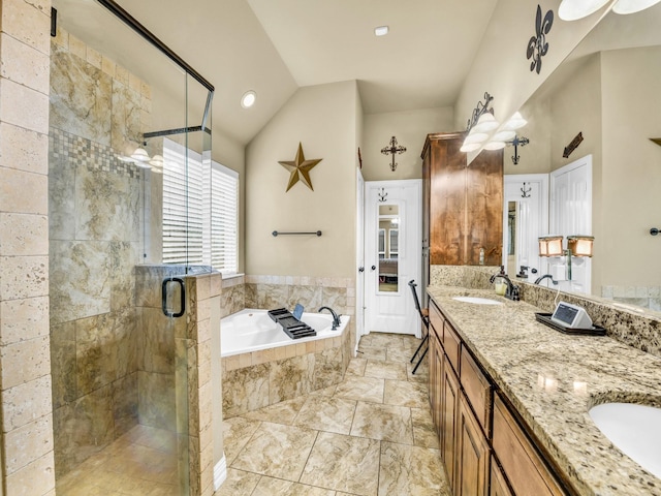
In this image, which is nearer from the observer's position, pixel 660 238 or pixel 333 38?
pixel 660 238

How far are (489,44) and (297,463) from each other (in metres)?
3.44

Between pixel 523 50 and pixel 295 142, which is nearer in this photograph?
pixel 523 50

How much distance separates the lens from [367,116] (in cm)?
385

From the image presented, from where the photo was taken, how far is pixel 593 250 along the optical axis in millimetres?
1103

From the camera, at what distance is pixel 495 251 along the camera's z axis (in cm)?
264

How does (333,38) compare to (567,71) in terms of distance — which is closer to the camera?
(567,71)

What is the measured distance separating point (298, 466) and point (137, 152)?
2250mm

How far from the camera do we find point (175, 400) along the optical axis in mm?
1455

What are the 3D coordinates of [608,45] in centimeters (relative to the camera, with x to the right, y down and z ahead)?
(102, -74, 98)

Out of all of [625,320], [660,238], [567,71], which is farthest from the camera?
[567,71]

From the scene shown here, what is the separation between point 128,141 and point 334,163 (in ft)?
6.27

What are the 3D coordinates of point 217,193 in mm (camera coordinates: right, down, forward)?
(-1242, -596, 2928)

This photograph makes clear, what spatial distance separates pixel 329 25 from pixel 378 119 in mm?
1697

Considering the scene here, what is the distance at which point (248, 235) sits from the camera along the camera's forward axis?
11.0 ft

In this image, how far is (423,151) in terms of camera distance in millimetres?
3365

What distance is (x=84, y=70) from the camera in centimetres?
146

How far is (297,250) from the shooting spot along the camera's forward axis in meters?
3.19

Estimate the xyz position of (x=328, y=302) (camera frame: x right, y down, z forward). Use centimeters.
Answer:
(-2, 63, 309)

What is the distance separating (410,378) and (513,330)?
173 centimetres

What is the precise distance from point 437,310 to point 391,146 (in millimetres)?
2602

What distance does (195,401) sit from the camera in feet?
4.48

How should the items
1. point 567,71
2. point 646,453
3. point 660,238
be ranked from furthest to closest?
point 567,71
point 660,238
point 646,453
